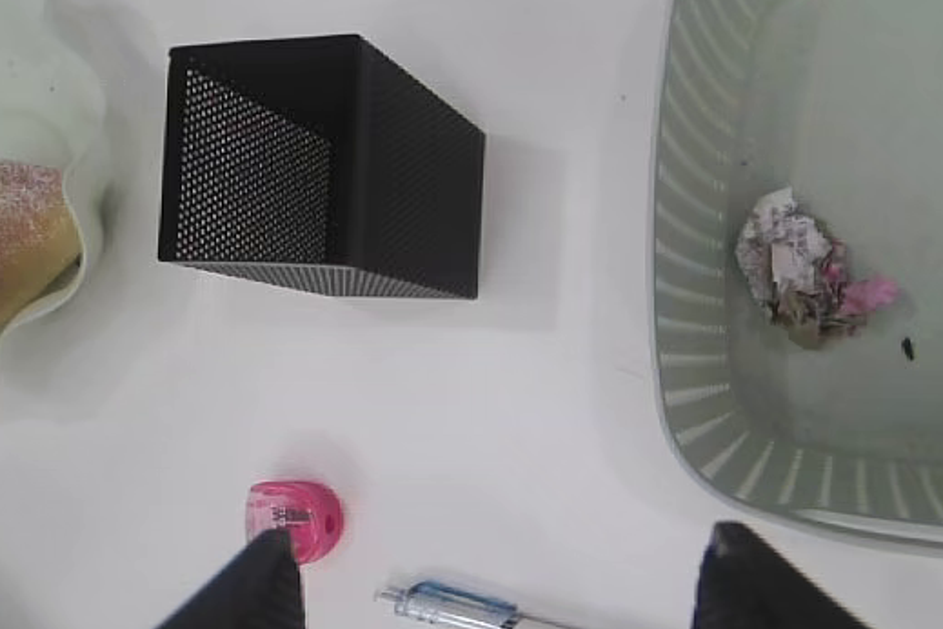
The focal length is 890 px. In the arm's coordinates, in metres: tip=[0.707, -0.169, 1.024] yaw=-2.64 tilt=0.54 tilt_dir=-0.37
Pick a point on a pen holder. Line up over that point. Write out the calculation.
Pen holder: pixel (322, 175)
Where the gripper would land: (660, 443)
Offset right in the image ≈ -0.160 m
Offset up in the image ≈ 0.101 m
Image right, in the arm's axes = (cos(yaw), sin(yaw)) = (cos(-2.64), sin(-2.64)) = (-0.877, -0.481)
Image up, in the arm's axes = (-sin(yaw), cos(yaw)) = (0.481, -0.877)
Move = offset right × image right + offset up × image up = -0.160 × (-0.877, -0.481) + 0.101 × (0.481, -0.877) = (0.189, -0.012) m
New position = tip + move = (0.707, -0.169) + (0.189, -0.012) = (0.896, -0.181) m
Distance to move = √(0.189² + (-0.012)²) = 0.189 m
Already lined up (within 0.02 m)? 0.189 ≥ 0.02, so no
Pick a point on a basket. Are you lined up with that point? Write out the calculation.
Basket: pixel (880, 89)
Where the gripper would land: (660, 443)
Offset right in the image ≈ 0.063 m
Offset up in the image ≈ 0.121 m
Image right, in the arm's axes = (cos(yaw), sin(yaw)) = (cos(-2.64), sin(-2.64)) = (-0.877, -0.481)
Image up, in the arm's axes = (-sin(yaw), cos(yaw)) = (0.481, -0.877)
Move = offset right × image right + offset up × image up = 0.063 × (-0.877, -0.481) + 0.121 × (0.481, -0.877) = (0.003, -0.136) m
New position = tip + move = (0.707, -0.169) + (0.003, -0.136) = (0.710, -0.305) m
Distance to move = √(0.003² + (-0.136)²) = 0.136 m
Lined up (within 0.02 m)? 0.136 ≥ 0.02, so no
